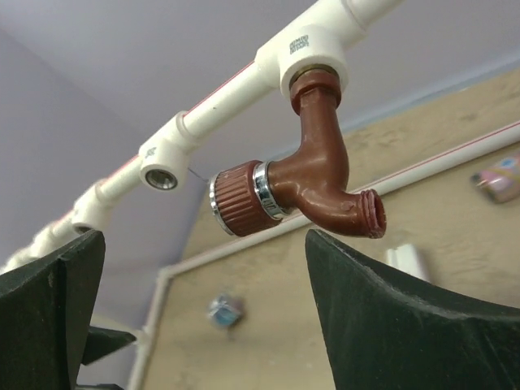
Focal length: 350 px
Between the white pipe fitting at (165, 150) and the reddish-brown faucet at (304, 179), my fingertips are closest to the reddish-brown faucet.
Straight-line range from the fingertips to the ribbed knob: 3 centimeters.
